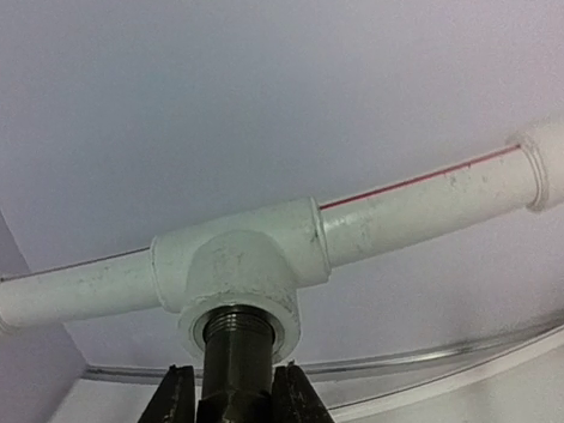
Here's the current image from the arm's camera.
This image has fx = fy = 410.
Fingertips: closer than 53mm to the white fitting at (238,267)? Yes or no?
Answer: yes
